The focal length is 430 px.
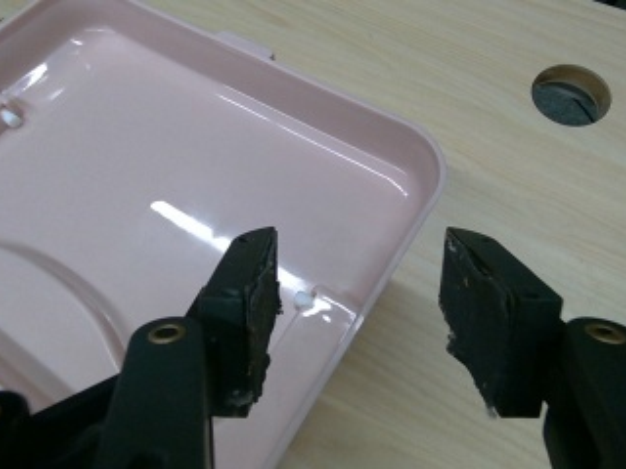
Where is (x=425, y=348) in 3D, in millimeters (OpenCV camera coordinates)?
(62, 63, 233)

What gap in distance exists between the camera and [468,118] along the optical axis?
0.279m

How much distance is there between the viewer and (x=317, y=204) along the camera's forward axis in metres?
0.185

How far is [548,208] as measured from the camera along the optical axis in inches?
9.88

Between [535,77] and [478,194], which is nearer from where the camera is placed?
[478,194]

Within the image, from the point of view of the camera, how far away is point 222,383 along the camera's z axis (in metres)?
0.077

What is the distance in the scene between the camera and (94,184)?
198 millimetres

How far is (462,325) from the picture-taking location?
0.294ft

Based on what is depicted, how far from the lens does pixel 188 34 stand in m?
0.203

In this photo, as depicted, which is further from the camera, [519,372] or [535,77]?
[535,77]

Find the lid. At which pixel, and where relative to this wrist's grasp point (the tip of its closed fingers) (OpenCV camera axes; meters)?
[204,176], offset (-0.061, -0.033, 0.084)

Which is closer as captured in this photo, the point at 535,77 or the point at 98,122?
the point at 98,122

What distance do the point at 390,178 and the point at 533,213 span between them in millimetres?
119

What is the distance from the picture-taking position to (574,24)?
0.294m

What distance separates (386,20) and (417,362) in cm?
24.6

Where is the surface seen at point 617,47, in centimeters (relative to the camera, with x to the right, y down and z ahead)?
(20.8, -12.8, 28.3)

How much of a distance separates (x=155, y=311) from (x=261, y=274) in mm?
111

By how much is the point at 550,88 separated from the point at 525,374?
277 millimetres
